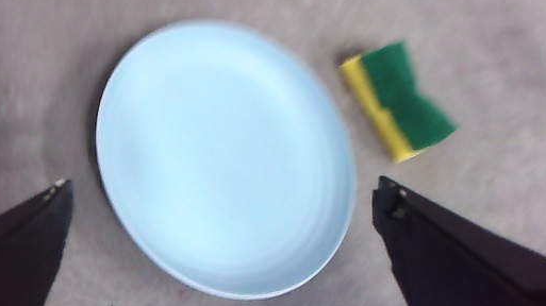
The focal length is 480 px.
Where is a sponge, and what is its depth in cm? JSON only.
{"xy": [411, 123], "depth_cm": 43.3}
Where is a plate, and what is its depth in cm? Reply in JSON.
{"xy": [227, 157], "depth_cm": 35.9}
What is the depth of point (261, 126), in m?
0.384
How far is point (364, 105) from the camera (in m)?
0.447
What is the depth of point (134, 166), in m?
0.323
